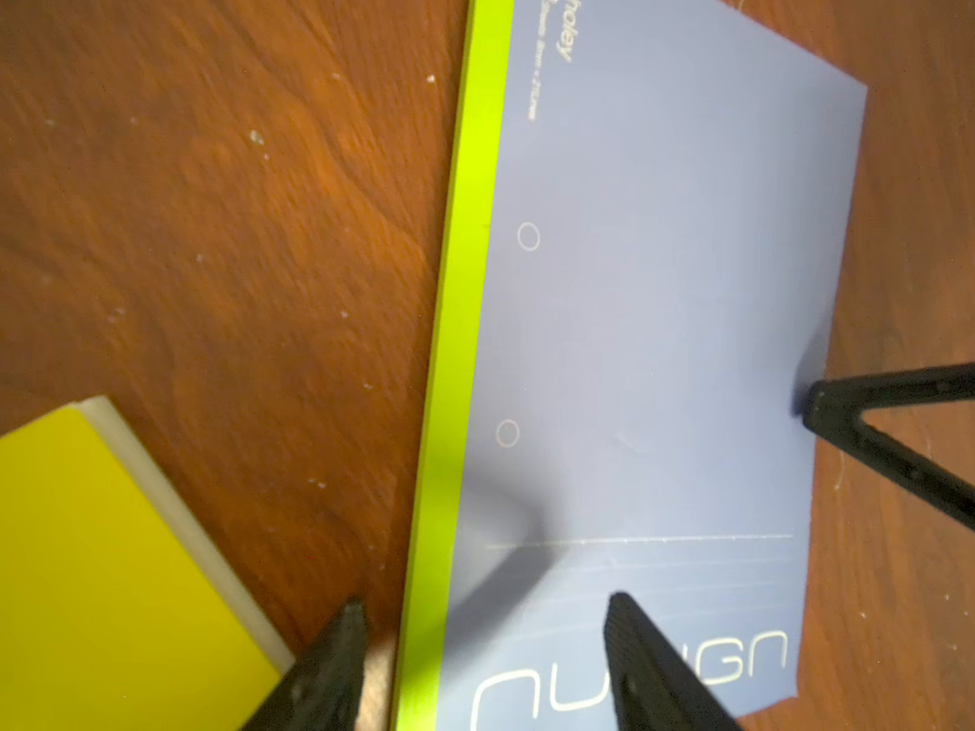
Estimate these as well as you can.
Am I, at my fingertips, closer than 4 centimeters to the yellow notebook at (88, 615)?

nope

